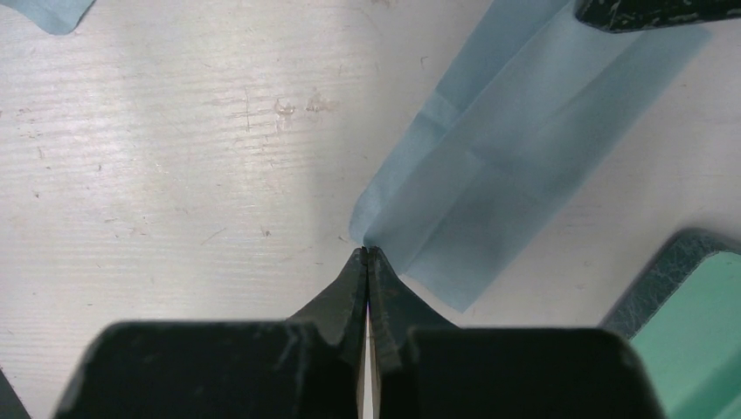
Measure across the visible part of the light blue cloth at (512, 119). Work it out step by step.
Physical size: about 6.9 cm
Endpoints: (451, 66), (583, 181)
Apparent size = sqrt((583 - 451)^2 + (181 - 66)^2) = 175 px
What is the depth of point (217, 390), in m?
0.029
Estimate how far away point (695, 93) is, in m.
0.133
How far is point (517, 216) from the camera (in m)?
0.157
